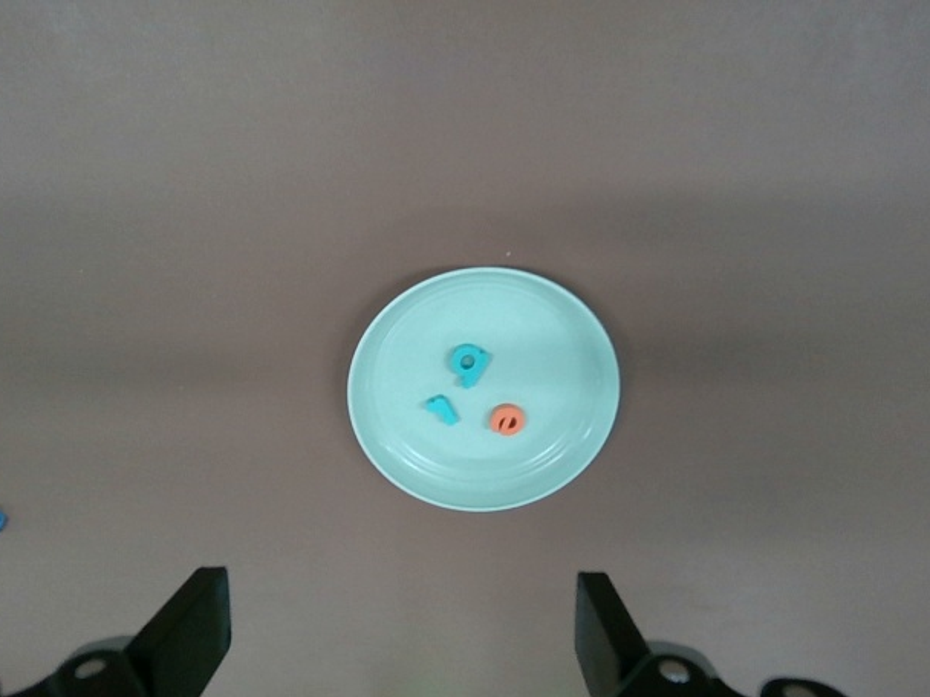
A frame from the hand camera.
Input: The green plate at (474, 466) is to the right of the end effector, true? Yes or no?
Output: yes
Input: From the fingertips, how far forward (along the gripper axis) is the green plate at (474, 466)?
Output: 30.9 centimeters
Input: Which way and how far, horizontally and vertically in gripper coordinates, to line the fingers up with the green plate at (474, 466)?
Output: right by 3.6 centimeters, down by 5.5 centimeters
